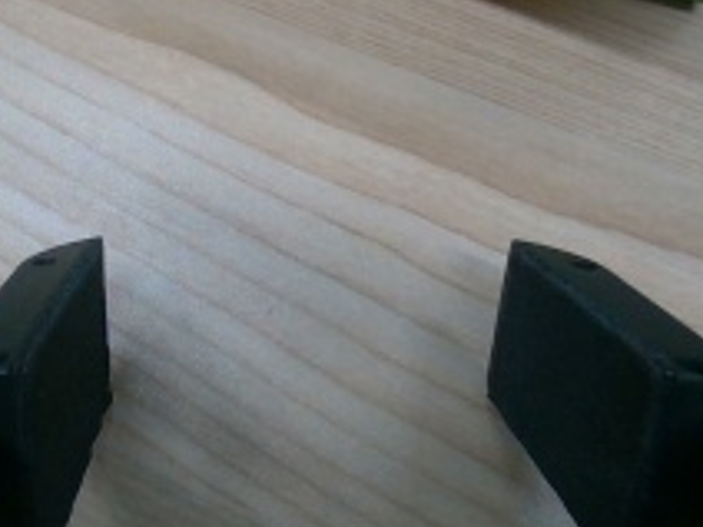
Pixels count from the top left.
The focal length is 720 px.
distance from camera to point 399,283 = 12 centimetres
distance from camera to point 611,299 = 8 centimetres
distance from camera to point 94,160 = 12 centimetres
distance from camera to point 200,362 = 11 centimetres
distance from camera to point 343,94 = 14 centimetres
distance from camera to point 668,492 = 7 centimetres
